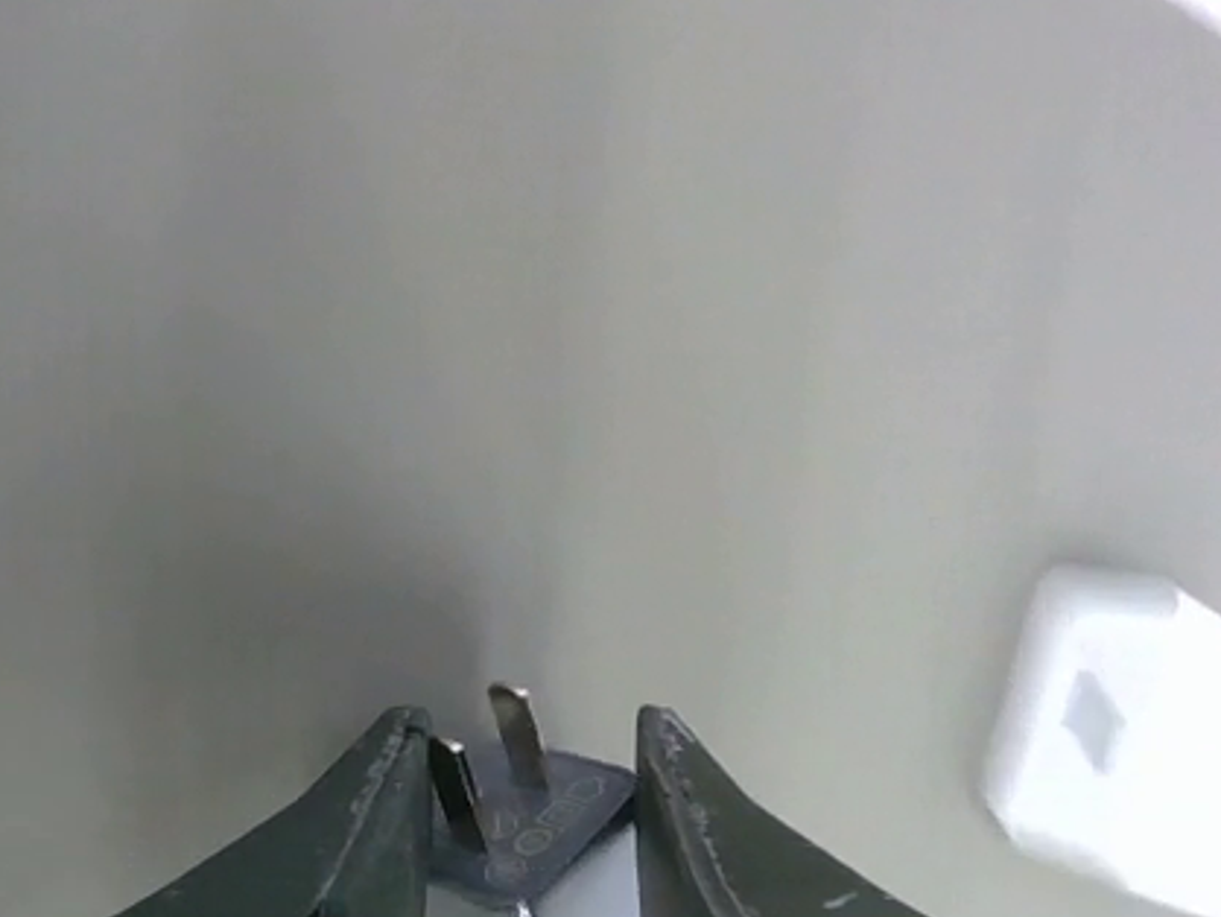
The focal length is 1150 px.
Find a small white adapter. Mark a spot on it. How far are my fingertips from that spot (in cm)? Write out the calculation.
Where the fingertips would meet: pixel (530, 736), depth ≈ 14.9 cm
Small white adapter: pixel (1155, 749), depth ≈ 21.5 cm
Ahead = object depth - fingertip depth = 21.5 - 14.9 = 6.6 cm
Right of the fingertips ≈ 11.9 cm
Down from the fingertips ≈ 1.1 cm
Straight-line distance = sqrt(ahead^2 + right^2 + down^2) = sqrt(6.6^2 + 11.9^2 + 1.1^2) = 13.7 cm
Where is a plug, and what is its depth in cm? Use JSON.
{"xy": [530, 909], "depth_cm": 12.9}
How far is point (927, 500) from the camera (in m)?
0.217
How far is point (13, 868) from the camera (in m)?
0.135
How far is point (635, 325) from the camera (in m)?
0.175
